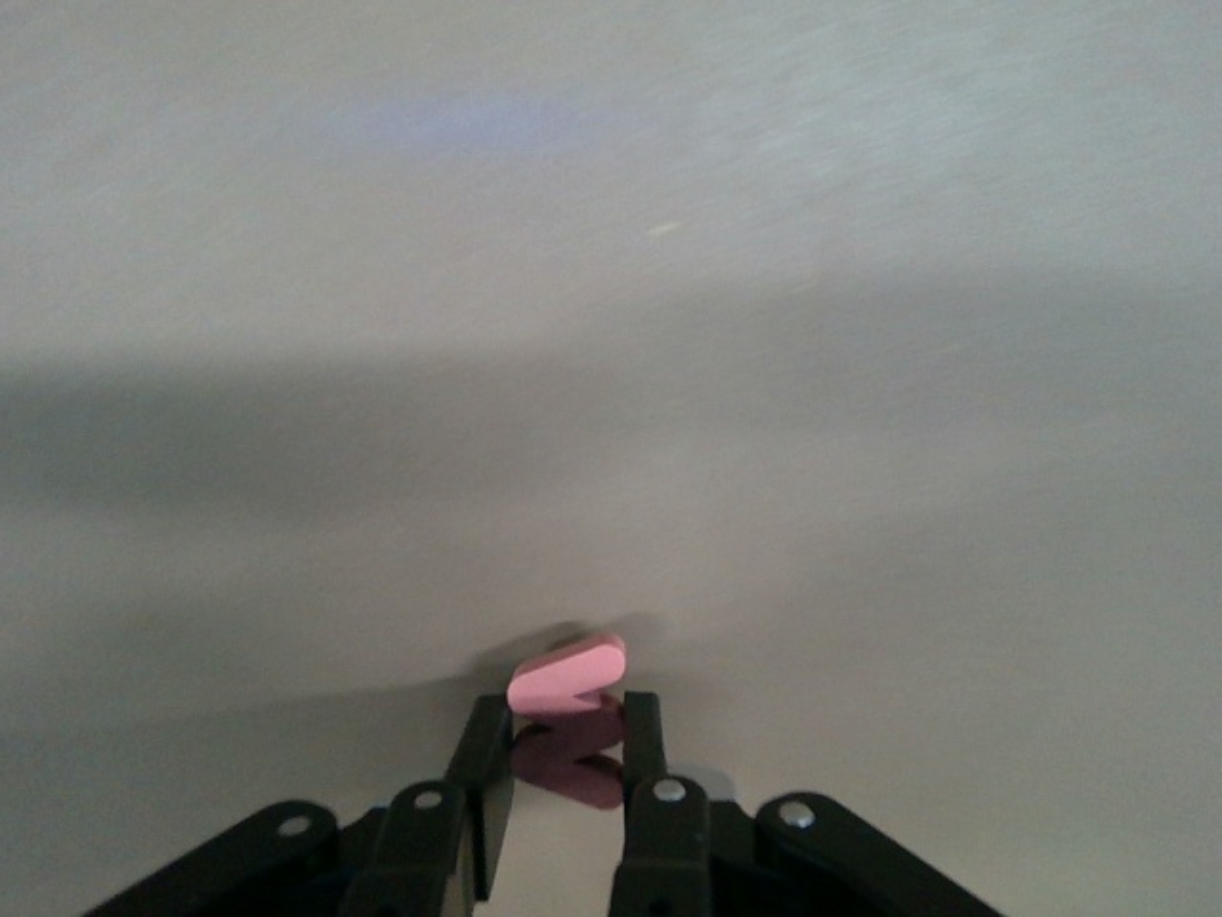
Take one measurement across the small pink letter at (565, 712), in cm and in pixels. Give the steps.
Actual span ≈ 3.1 cm
Edge pixels: (563, 796), (567, 647)
Span in the image = √((567 - 563)² + (796 - 647)²) = 149 px
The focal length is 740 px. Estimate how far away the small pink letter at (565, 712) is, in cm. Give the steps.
Depth = focal length · actual span / span in the image = 740 · 3.1 / 149 = 15.4 cm
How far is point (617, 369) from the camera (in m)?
0.156
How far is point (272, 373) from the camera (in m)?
0.149
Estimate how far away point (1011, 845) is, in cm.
20.1
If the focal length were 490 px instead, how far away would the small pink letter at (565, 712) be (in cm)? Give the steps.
Depth = focal length · actual span / span in the image = 490 · 3.1 / 149 = 10.2 cm
